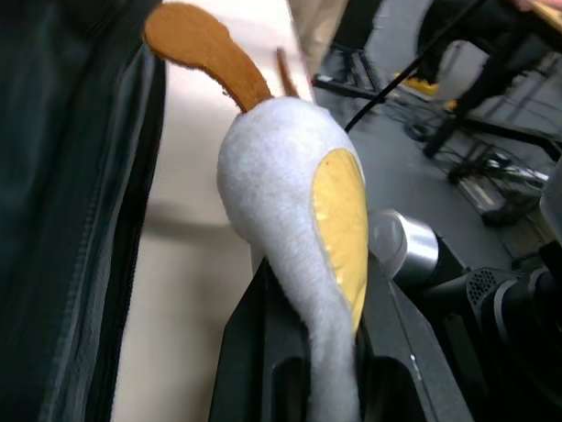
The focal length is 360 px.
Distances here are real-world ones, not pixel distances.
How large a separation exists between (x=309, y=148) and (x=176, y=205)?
0.09 metres

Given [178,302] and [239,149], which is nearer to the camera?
[239,149]

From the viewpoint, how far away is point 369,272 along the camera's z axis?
71mm

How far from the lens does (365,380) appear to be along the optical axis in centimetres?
6.1

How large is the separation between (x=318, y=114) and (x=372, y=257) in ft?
0.10

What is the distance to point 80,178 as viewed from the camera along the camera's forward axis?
10.1 centimetres

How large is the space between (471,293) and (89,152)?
229 mm

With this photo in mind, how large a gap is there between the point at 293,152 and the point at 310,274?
0.02m

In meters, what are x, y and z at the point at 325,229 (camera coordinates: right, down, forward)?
(0.008, 0.003, 0.063)

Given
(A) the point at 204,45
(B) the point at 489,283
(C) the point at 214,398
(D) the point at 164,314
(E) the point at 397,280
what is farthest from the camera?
(E) the point at 397,280

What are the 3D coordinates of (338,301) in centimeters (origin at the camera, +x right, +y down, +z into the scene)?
(1.0, 1.5, 6.2)

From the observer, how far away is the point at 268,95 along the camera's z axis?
80 millimetres

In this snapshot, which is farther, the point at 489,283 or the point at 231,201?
the point at 489,283

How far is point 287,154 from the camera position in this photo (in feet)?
0.21

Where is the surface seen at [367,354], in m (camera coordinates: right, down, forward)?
(0.014, 0.024, 0.060)

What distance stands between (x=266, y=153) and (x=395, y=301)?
0.118ft

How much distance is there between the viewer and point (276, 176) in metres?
0.06

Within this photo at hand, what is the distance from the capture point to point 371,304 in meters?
0.07

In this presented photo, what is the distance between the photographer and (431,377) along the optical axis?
0.187 ft

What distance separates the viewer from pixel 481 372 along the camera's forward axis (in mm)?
211

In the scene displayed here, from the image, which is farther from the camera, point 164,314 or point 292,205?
point 164,314

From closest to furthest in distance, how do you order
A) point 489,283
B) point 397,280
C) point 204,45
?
point 204,45, point 489,283, point 397,280
